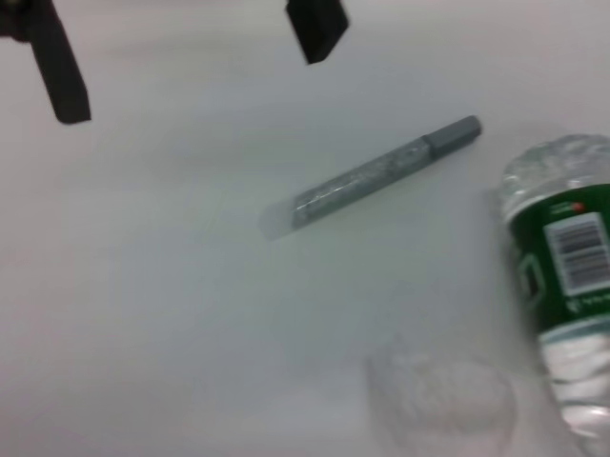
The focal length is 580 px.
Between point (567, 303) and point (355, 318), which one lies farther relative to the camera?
point (355, 318)

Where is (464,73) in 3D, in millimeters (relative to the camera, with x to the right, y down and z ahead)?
(89, -91, 336)

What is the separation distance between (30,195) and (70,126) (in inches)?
1.75

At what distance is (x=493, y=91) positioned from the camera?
1.086 feet

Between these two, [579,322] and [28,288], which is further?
[28,288]

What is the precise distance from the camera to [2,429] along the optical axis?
25.4 centimetres

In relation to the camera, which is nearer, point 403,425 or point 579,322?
point 579,322

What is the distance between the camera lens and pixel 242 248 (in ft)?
0.952

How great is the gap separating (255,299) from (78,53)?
18.3 centimetres

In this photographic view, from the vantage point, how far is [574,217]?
23.8cm

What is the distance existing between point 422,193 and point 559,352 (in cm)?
10.5

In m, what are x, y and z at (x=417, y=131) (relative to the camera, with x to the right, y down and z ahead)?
(0.059, -0.054, 0.320)

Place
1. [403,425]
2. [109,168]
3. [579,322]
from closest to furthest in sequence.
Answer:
[579,322], [403,425], [109,168]

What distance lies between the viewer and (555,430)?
0.844 ft

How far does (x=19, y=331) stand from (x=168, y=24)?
0.193 m

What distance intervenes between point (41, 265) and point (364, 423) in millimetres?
172

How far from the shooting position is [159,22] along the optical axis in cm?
34.8

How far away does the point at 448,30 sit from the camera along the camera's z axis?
1.144ft

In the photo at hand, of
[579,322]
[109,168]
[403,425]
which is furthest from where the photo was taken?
[109,168]

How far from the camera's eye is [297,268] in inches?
11.27

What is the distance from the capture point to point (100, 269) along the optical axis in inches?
11.21

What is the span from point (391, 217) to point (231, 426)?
128mm

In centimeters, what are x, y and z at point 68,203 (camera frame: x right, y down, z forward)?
(-12.5, -1.4, 29.9)
